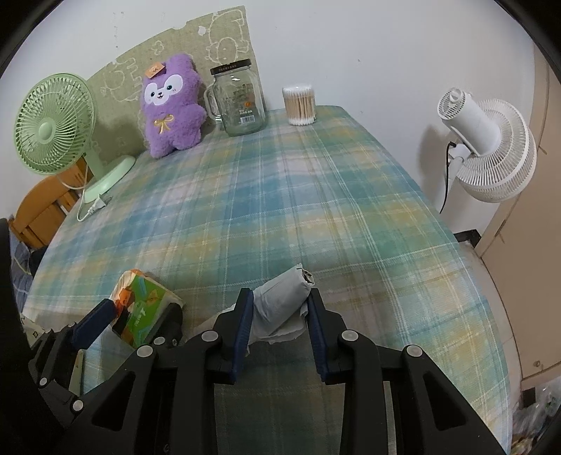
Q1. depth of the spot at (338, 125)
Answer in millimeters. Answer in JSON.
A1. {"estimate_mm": 328}

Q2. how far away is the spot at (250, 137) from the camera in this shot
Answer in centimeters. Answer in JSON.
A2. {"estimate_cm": 34.5}

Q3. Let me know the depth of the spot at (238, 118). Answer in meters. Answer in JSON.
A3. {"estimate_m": 0.333}

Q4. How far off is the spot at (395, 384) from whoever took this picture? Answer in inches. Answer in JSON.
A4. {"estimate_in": 2.4}

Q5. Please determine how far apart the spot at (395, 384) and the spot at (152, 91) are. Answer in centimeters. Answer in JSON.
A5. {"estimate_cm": 51.7}

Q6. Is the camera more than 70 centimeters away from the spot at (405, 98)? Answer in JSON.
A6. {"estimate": false}

